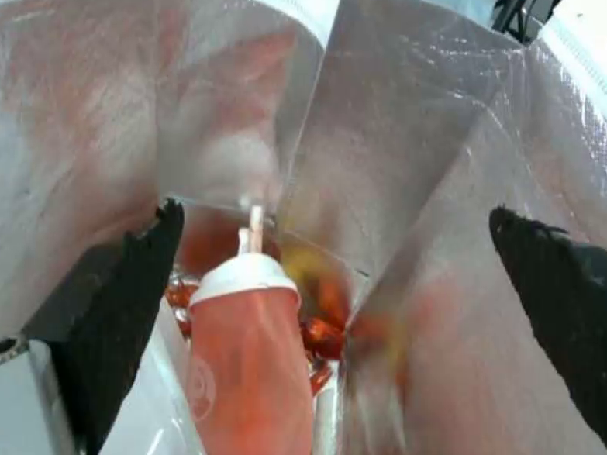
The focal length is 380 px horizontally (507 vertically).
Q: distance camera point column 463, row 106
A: 0.220 meters, roughly.
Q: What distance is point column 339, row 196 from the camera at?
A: The camera is 0.280 meters from point column 339, row 196.
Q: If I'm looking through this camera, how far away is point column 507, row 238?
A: Maybe 0.119 meters.
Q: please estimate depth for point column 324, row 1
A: Maybe 0.191 meters.
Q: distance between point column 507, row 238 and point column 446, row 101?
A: Roughly 0.117 meters.
